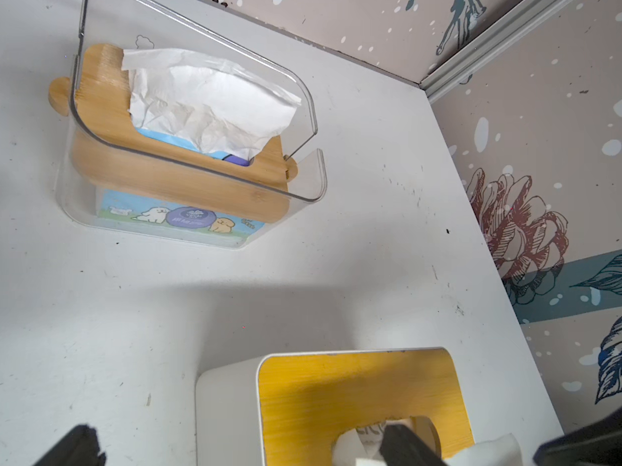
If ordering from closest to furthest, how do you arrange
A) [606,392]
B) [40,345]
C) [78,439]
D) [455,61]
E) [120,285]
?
[78,439] → [40,345] → [120,285] → [606,392] → [455,61]

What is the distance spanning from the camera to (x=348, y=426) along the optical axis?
0.218 meters

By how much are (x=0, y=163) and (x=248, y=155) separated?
7.33 inches

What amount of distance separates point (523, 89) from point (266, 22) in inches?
20.46

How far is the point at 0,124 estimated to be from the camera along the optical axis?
8.45 inches

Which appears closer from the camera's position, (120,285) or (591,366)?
(120,285)

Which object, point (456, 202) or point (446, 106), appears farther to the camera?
point (446, 106)

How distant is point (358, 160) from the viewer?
0.532 m

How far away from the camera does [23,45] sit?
0.809 ft

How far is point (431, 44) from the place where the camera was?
77.9cm

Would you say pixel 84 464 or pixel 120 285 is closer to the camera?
pixel 84 464

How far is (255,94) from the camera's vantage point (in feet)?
0.778

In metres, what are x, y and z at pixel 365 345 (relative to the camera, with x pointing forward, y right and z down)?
(0.399, 0.057, 0.121)

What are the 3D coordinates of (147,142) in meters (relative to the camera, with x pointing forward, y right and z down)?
(0.223, -0.117, -0.060)

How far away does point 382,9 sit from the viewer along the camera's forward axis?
0.641 metres

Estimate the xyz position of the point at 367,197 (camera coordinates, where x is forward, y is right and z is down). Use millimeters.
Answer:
(513, 75, -46)

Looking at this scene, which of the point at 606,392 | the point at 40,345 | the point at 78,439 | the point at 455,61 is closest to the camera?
the point at 78,439

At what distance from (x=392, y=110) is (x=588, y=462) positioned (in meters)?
0.573

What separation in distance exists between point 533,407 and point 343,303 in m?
0.425

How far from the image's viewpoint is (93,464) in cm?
8.1

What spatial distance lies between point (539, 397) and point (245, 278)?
58.3 cm

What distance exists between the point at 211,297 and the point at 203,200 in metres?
0.093

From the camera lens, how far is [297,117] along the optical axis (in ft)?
0.979
